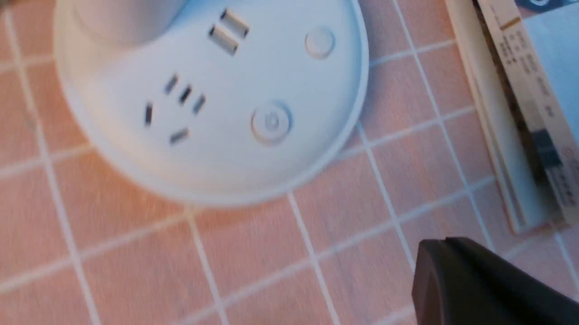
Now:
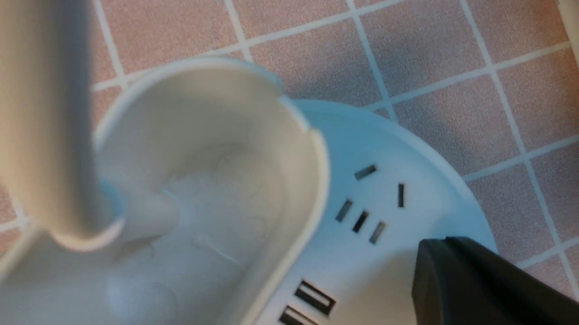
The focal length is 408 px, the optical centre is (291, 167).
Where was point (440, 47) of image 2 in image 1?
out of view
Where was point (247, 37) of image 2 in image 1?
out of view
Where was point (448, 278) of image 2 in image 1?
on the gripper
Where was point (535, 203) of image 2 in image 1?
[398, 14]
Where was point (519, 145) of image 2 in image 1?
out of view
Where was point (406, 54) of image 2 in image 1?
out of view
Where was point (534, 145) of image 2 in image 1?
out of view
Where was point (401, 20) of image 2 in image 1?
out of view
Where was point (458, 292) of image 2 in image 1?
on the gripper
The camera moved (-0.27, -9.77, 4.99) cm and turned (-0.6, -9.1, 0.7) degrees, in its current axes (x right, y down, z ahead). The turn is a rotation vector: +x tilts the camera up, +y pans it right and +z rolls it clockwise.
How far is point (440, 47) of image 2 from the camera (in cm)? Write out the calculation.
Same point in image 1: out of view, so can't triangulate
Depth ≈ 15.2 cm
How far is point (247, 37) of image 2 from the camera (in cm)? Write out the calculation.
Same point in image 1: out of view, so can't triangulate
Depth ≈ 14.2 cm
